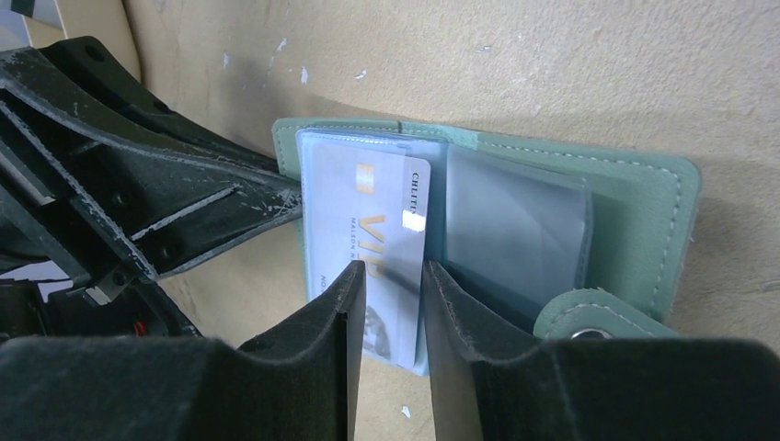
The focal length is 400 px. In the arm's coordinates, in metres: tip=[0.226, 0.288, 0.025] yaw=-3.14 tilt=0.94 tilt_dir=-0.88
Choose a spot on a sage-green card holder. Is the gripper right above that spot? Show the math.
Sage-green card holder: pixel (646, 184)
Going straight down, the gripper lands at: (397, 266)
Offset right in the picture ≈ 0.077 m
Offset up in the picture ≈ 0.036 m
Picture right, in the arm's axes = (cos(yaw), sin(yaw)) = (cos(-3.14), sin(-3.14)) = (-1.000, -0.002)
Picture up, in the arm's axes = (-sin(yaw), cos(yaw)) = (0.002, -1.000)
Move = offset right × picture right + offset up × picture up = 0.077 × (-1.000, -0.002) + 0.036 × (0.002, -1.000) = (-0.077, -0.036) m
Goal = tip + move = (0.226, 0.288) + (-0.077, -0.036) = (0.149, 0.252) m
Distance to move = √((-0.077)² + (-0.036)²) = 0.085 m
Lined up (within 0.02 m)? 0.085 ≥ 0.02, so no
